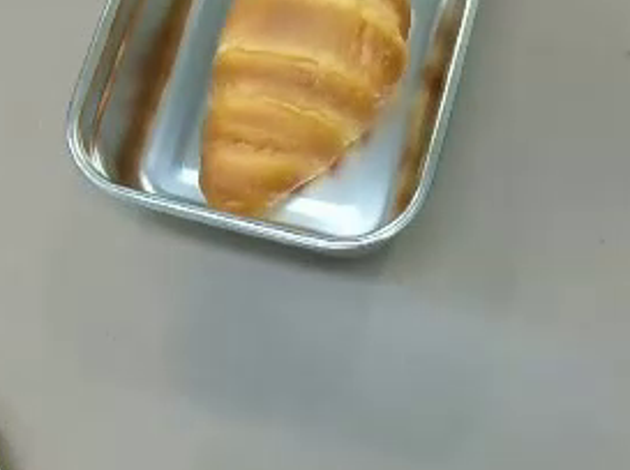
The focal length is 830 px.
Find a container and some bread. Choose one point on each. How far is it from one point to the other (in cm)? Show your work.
Container: at (132, 67), depth: about 30.7 cm
Bread: at (305, 51), depth: about 28.7 cm
Difference across the image: about 6.7 cm
Depth difference = 30.7 - 28.7 = 2.0 cm
Distance = sqrt(difference across the image^2 + depth difference^2) = sqrt(6.7^2 + 2.0^2) = 7.0 cm
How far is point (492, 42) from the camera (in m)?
0.329
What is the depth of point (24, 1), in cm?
34.6
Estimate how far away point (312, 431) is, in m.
0.315
